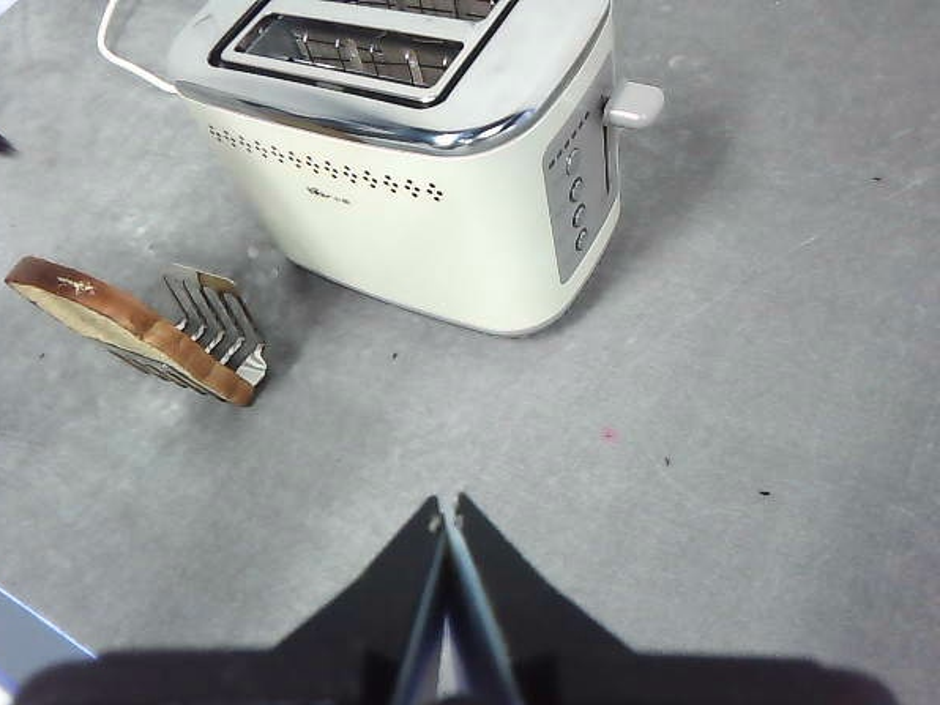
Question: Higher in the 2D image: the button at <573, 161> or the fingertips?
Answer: The button at <573, 161>

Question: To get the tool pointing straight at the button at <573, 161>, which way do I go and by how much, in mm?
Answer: Right by 65 mm, up by 42 mm

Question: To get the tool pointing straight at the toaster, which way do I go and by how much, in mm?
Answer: Left by 13 mm, up by 51 mm

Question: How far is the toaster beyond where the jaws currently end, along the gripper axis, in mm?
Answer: About 247 mm

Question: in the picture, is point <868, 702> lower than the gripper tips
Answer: Yes

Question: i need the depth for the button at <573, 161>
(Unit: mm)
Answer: About 374 mm

